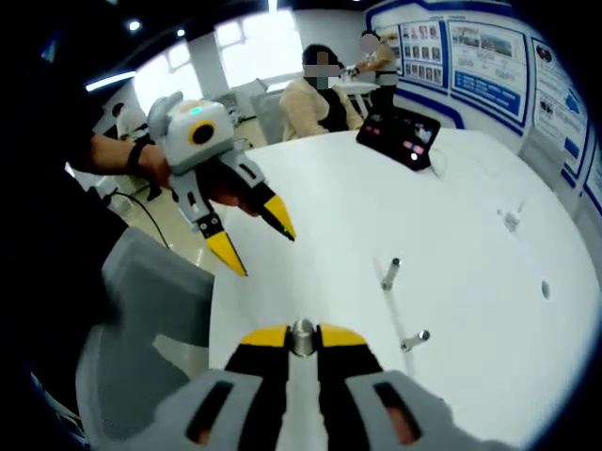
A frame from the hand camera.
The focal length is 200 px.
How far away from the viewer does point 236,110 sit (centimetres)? Maybe 215.3 cm.
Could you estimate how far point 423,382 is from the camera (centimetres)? 14.6 cm.
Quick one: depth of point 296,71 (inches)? The camera is 117.8 in from point 296,71.
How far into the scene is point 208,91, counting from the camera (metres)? That's 3.034 m.
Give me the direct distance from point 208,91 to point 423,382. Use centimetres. ~481.2 cm
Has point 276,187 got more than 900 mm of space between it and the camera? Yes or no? no
